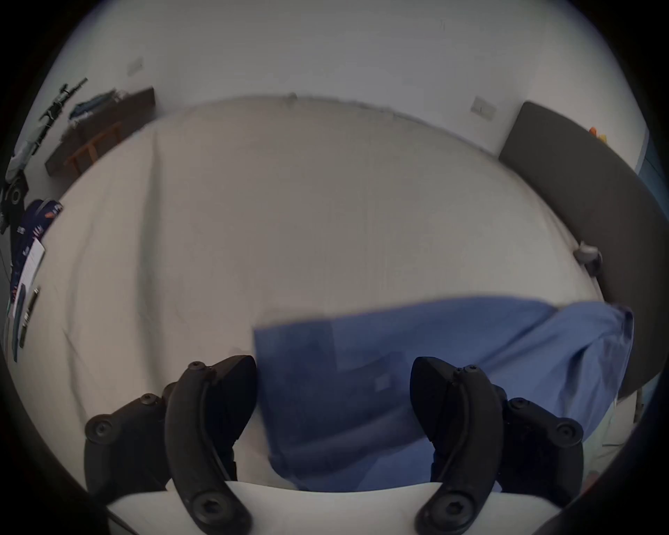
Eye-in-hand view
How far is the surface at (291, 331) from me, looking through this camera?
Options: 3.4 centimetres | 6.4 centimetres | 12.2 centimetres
12.2 centimetres
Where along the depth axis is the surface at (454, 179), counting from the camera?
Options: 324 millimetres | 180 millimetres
324 millimetres
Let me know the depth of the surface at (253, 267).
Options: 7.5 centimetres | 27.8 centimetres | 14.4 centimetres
14.4 centimetres
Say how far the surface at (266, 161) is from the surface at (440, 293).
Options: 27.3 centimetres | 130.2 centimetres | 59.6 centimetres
27.3 centimetres
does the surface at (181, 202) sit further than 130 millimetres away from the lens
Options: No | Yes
Yes
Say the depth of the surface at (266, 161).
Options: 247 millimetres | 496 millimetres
247 millimetres
